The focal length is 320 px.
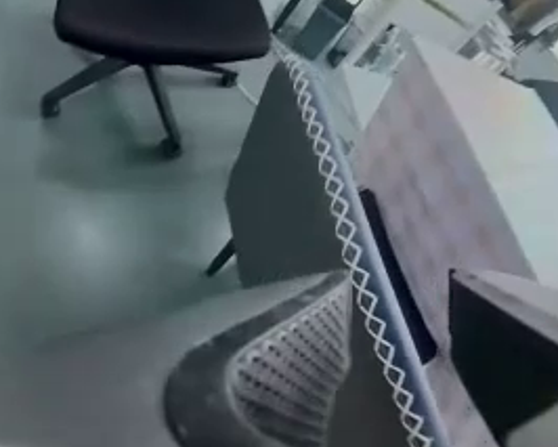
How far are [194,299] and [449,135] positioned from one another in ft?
2.491

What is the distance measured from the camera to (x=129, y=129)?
0.982 meters

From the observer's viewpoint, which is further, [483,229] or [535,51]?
[535,51]

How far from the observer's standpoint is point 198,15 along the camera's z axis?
67.2 cm

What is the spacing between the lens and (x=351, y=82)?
2.766 ft

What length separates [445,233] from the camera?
453 mm

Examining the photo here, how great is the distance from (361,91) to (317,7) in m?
0.692

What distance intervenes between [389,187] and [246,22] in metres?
0.563

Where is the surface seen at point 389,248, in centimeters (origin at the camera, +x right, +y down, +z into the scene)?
(19.6, 5.3, 57.3)

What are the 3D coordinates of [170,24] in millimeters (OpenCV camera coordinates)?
(-267, -409, 635)

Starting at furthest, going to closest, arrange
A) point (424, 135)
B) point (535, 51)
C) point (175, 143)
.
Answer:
point (535, 51) → point (175, 143) → point (424, 135)

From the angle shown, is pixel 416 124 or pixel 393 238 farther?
pixel 393 238

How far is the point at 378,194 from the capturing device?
573 millimetres

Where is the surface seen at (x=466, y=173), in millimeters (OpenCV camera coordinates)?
(266, -62, 402)

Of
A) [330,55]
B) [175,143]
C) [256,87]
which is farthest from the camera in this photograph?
[330,55]

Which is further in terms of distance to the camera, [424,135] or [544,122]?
[544,122]

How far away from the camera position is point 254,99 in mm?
1233

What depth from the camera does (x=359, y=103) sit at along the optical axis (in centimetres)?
81.7

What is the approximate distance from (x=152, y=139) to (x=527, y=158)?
102.5 centimetres

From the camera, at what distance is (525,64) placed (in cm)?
239.2

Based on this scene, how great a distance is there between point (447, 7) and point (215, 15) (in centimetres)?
65.3

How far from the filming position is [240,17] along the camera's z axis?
0.724 m

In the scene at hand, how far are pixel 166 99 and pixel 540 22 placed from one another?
3557mm
